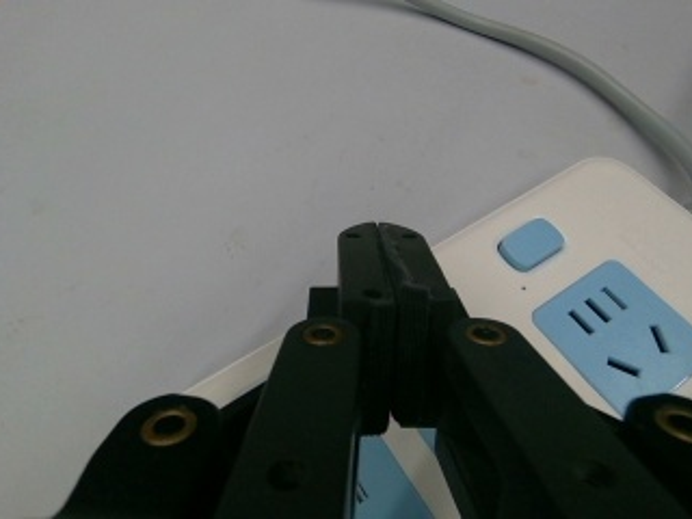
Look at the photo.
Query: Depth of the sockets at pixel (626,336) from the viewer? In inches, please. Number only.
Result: 4.6
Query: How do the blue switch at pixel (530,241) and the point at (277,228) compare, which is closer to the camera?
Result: blue switch at pixel (530,241)
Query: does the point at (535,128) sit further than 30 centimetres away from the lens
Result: nope
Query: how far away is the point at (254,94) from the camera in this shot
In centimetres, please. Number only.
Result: 20.9
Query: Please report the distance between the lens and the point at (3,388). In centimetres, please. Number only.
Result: 14.4
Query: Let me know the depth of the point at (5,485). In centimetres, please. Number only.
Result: 13.0
